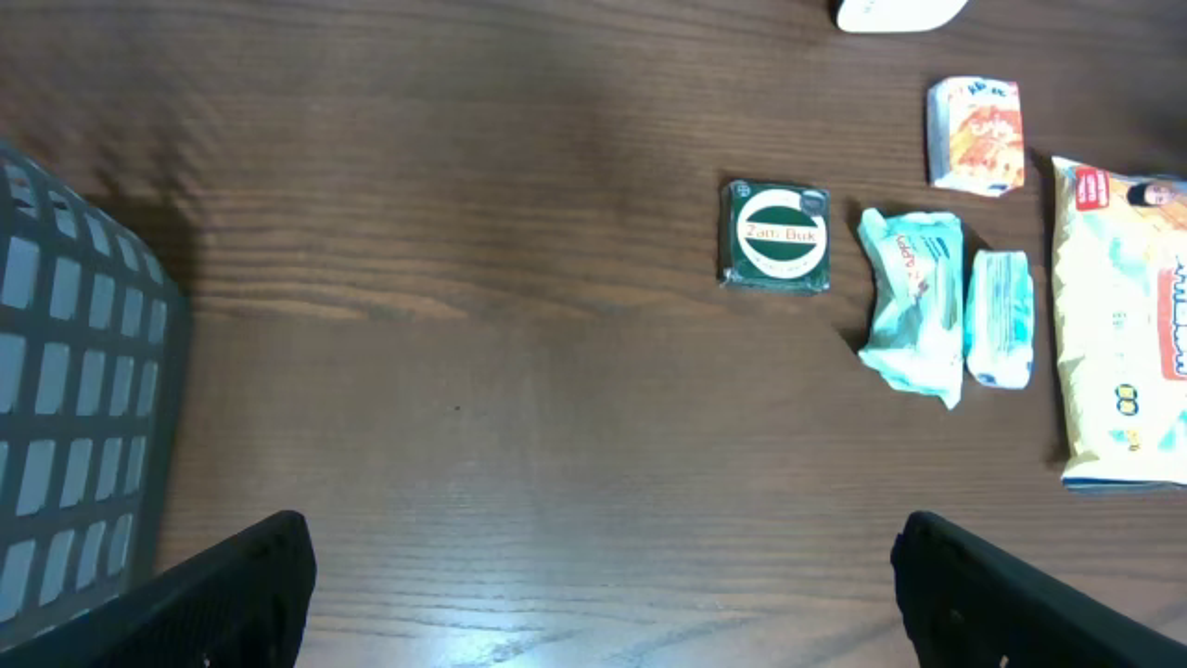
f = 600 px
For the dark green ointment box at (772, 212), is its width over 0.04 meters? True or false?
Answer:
true
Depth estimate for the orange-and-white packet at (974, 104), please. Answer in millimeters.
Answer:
~393 millimeters
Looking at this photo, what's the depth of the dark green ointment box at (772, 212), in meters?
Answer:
~0.370 meters
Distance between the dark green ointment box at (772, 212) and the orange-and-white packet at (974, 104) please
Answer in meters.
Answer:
~0.162 meters
